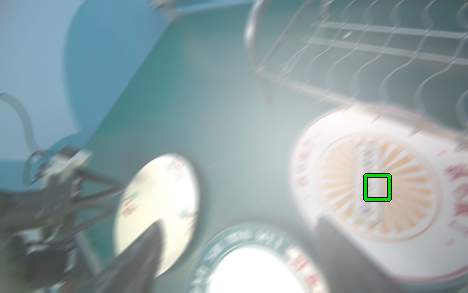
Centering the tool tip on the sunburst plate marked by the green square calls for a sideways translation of 18 centimetres to the right.
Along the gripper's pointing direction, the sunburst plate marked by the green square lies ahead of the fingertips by 9 centimetres.
